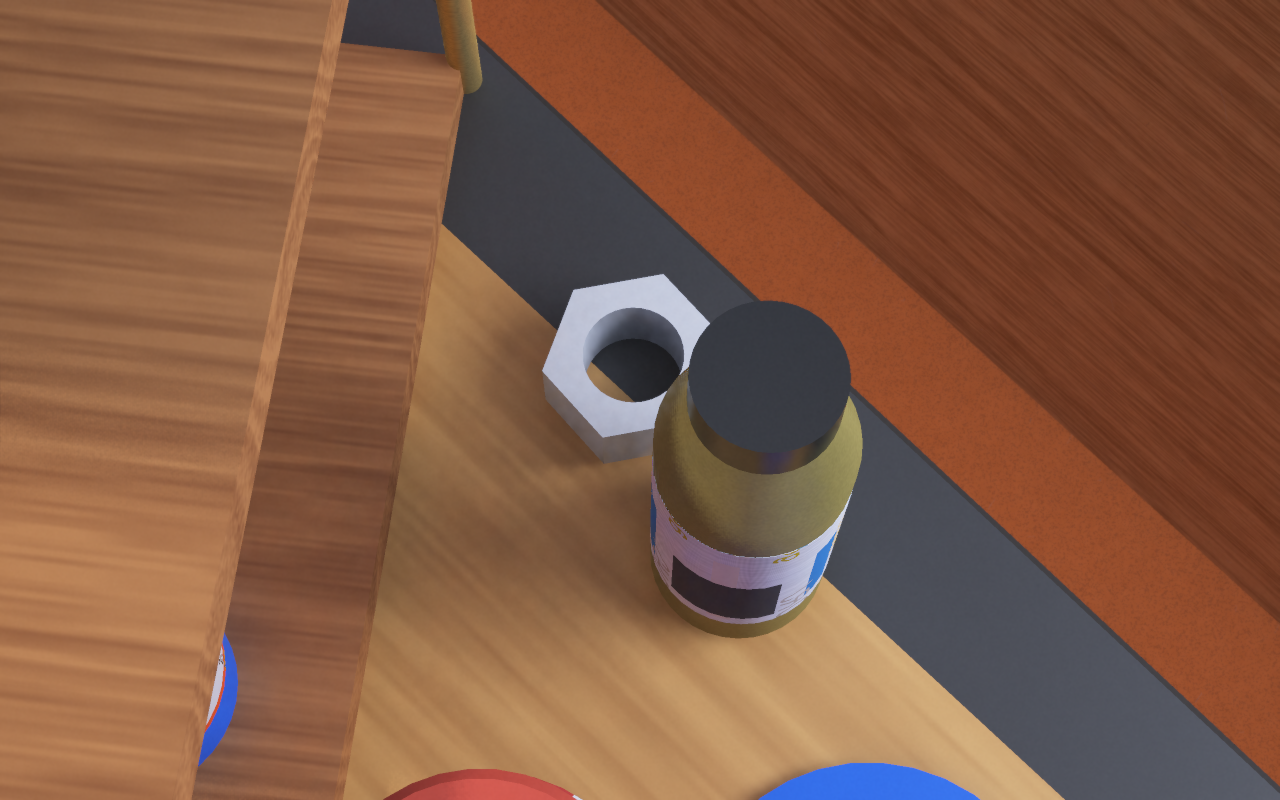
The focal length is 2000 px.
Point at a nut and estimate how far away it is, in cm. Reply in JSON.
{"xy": [600, 328], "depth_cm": 48.7}
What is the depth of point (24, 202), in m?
0.338
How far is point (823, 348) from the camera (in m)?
0.370
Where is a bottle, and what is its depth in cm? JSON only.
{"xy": [752, 469], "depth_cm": 37.3}
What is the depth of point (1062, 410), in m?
1.327
